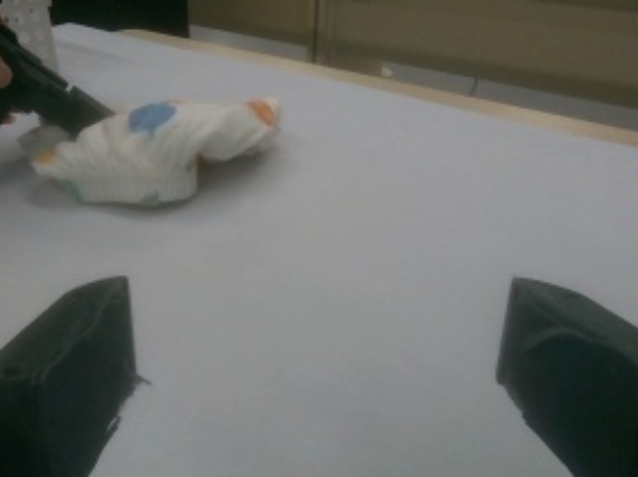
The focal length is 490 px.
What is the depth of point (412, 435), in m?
0.169
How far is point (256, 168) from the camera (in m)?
0.320
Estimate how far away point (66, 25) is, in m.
0.612
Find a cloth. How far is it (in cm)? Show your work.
Pixel: (127, 163)
Opposite edges: (43, 174), (274, 132)
Size in the image = sqrt((274 - 43)^2 + (174 - 132)^2) = 235 px
Actual size: about 13.6 cm
Depth = focal length * actual size / size in the image = 490 * 13.6 / 235 = 28.4 cm
